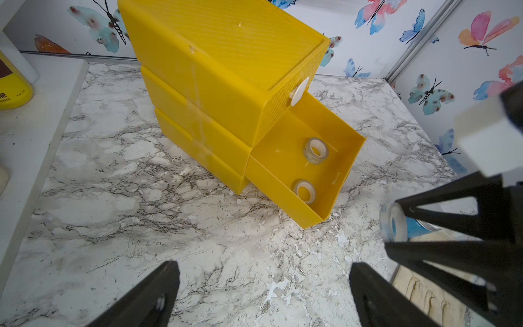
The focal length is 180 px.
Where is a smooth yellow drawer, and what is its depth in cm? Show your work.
Pixel: (204, 128)
Edges: (145, 82), (246, 162)
Span in pixels = √((246 − 145)² + (162 − 82)²) = 129 px
Actual span ≈ 19.2 cm
Depth = focal length × actual span ÷ span in pixels = 180 × 19.2 ÷ 129 = 26.8 cm
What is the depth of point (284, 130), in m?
0.360
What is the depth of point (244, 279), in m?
0.299
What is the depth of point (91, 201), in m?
0.301
